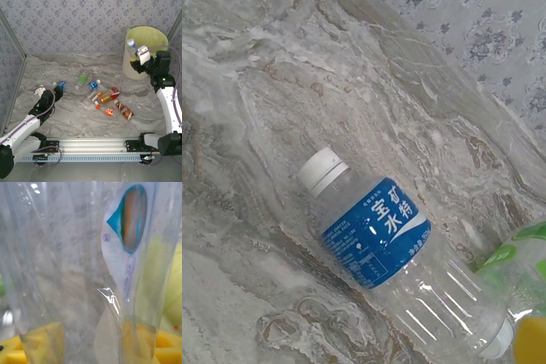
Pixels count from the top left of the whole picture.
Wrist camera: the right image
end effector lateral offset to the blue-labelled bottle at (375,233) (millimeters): right 21
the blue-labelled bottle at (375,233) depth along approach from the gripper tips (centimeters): 11.1
